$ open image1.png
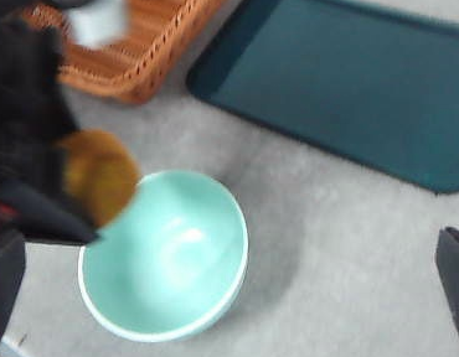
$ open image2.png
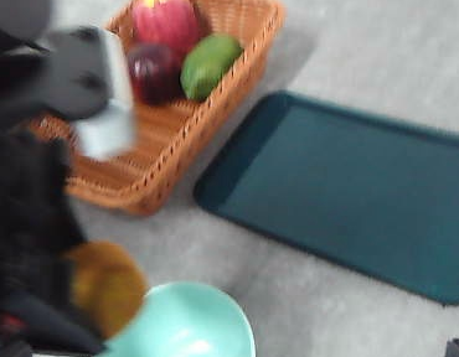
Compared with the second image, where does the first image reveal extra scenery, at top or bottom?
Bottom

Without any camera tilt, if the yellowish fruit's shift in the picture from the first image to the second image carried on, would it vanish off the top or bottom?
Bottom

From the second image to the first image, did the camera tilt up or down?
Down

